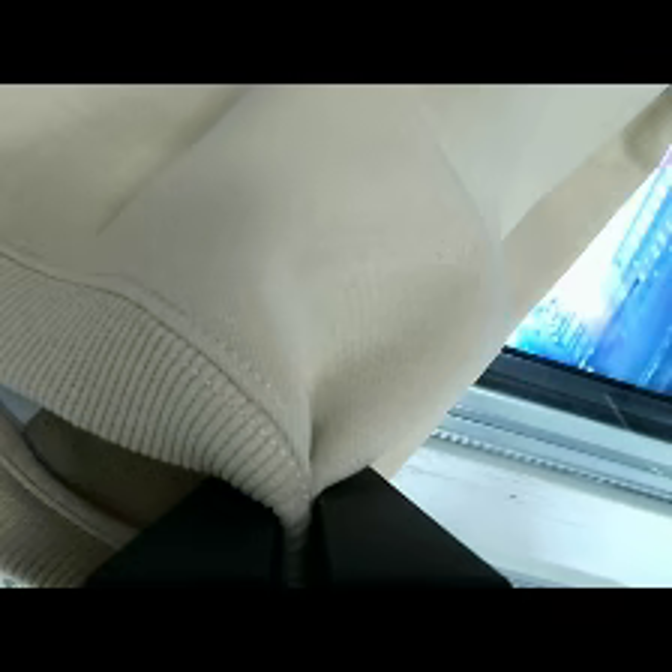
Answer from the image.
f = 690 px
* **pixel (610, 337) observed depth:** 15.0 inches
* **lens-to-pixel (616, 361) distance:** 15.3 inches
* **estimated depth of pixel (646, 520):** 17.2 inches
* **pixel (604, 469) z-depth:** 16.7 inches
